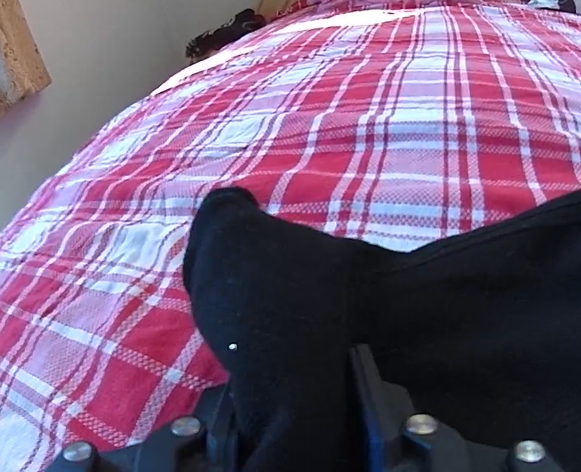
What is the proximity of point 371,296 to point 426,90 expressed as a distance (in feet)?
0.862

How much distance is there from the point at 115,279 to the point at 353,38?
59.3 centimetres

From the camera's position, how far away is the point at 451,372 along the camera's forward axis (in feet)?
0.344

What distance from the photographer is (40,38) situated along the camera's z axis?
0.967m

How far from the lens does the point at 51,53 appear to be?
40.55 inches

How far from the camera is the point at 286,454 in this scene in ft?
0.251

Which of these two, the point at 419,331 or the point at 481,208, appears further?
the point at 481,208

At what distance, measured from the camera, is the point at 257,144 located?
30.1 centimetres

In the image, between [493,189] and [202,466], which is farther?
[493,189]

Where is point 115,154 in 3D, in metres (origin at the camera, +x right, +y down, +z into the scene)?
(-0.204, -0.097, 0.384)

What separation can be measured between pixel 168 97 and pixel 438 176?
445 millimetres

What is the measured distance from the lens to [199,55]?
133.5 centimetres

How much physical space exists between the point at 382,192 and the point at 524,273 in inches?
4.28

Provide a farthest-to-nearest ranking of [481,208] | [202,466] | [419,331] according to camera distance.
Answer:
[481,208], [419,331], [202,466]

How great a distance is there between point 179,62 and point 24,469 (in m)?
1.898

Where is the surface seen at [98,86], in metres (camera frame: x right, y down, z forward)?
(-0.781, -0.622, 1.258)

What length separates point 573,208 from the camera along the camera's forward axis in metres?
0.127

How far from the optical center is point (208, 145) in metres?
0.324

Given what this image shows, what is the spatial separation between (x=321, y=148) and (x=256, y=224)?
15.7cm

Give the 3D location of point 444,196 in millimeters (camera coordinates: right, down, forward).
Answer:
(89, -24, 199)

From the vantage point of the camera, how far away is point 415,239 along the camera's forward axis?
0.179 metres

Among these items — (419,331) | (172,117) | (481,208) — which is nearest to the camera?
(419,331)

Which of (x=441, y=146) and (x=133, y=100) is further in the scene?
(x=133, y=100)
